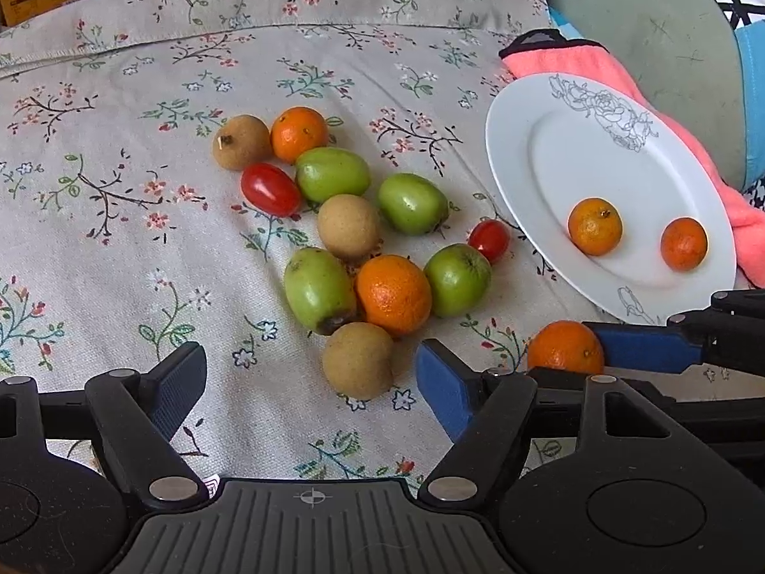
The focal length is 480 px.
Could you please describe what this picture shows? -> Black gripper jaws with blue pads reach over a floral cloth scattered with small green, orange, brown and red fruits, beside a white plate holding two orange fruits.
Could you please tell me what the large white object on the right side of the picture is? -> A white oval plate
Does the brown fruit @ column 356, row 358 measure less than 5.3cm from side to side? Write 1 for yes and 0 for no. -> 1
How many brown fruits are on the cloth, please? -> There are three brown fruits on the cloth.
